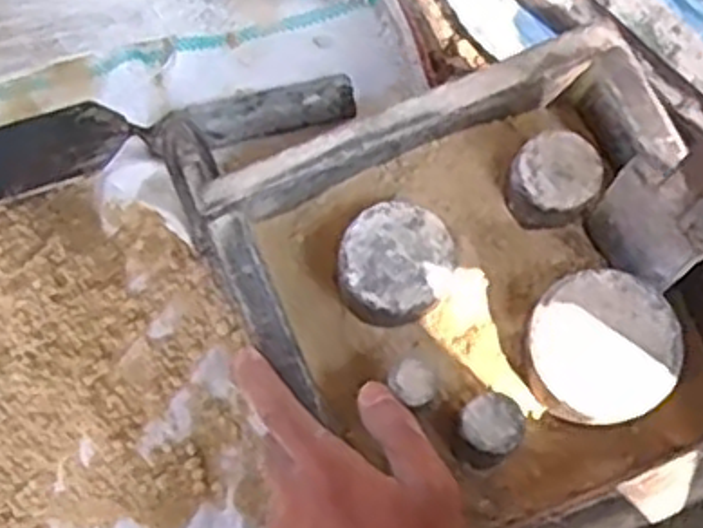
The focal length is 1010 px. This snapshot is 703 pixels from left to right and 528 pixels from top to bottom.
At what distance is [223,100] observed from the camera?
0.640 meters

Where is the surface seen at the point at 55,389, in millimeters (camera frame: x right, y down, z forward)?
(-174, 74, 584)

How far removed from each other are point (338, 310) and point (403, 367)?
61 millimetres

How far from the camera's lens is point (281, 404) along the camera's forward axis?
47.1 centimetres

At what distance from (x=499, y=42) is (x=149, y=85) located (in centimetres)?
22.7

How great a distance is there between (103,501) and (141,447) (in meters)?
0.038

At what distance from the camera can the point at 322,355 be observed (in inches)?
21.08

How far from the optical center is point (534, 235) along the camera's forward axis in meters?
0.545

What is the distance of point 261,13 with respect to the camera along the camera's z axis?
2.162ft

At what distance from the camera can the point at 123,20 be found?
2.125 ft

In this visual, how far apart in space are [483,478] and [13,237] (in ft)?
1.007

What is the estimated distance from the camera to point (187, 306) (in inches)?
24.28

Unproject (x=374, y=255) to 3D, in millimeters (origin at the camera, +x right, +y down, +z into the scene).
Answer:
(12, -4, 505)

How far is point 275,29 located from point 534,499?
1.112 ft

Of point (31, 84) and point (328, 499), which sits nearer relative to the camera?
point (328, 499)

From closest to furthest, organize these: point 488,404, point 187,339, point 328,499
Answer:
point 328,499 < point 488,404 < point 187,339

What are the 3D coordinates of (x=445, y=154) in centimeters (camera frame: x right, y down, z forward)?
(5.0, -5.8, 54.2)

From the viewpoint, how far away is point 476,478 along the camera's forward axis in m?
0.518

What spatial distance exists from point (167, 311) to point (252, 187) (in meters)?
0.135

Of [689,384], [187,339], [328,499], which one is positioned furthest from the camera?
[187,339]

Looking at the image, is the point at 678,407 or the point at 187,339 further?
the point at 187,339

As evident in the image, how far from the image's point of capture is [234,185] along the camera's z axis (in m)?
0.516
